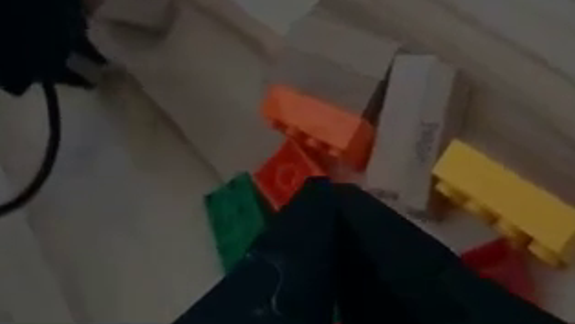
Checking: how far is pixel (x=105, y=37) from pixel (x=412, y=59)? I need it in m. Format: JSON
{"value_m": 0.285}

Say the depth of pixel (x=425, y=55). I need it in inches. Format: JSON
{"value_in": 12.3}

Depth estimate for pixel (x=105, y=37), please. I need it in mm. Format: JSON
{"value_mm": 490}

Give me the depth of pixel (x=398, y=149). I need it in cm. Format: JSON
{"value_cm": 30.4}

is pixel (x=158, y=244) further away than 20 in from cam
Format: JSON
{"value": false}

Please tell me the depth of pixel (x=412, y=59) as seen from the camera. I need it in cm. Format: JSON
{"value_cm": 31.7}

